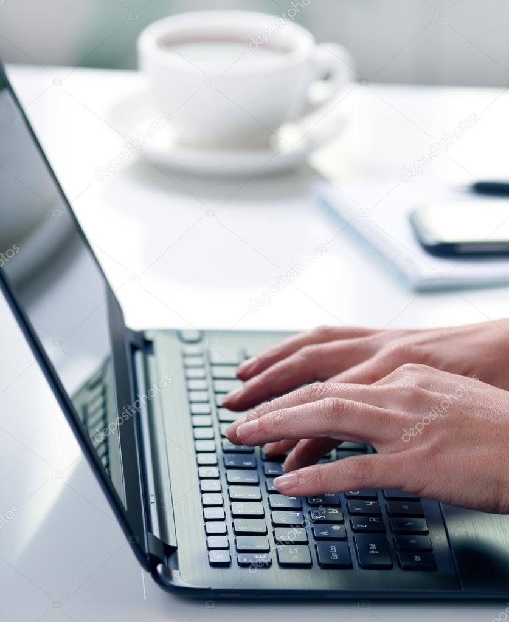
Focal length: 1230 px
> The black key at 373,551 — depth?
52.7 cm.
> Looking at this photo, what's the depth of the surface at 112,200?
85.7 cm.
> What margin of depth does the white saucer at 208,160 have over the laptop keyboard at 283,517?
33.2 cm.
